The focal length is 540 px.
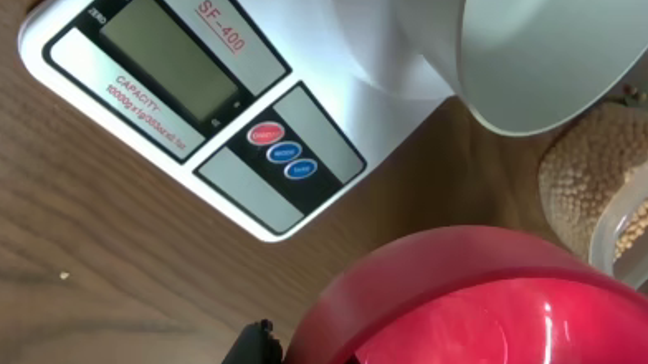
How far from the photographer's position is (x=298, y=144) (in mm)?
226

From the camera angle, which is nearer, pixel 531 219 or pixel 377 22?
pixel 377 22

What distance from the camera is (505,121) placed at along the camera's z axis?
18.9 centimetres

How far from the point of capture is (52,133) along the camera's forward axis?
183mm

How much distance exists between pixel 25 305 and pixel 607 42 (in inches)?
10.08

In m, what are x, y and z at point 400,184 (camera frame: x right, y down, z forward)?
(0.044, 0.001, 0.317)

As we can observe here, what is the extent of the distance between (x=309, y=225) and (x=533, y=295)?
196 mm

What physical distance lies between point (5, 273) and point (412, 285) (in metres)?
0.187

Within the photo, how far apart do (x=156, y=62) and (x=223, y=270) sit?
132mm

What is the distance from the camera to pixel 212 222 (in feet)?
0.820

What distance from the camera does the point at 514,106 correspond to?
20.0 cm

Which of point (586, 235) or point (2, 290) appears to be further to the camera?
point (586, 235)

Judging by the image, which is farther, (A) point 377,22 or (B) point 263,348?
(A) point 377,22

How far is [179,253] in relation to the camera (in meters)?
0.249

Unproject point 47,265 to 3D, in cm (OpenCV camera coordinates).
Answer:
(-11.3, 3.4, 21.2)

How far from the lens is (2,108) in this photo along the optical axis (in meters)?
0.169

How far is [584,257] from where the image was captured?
0.397 metres

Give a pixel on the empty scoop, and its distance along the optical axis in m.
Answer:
(508, 349), 0.107 m
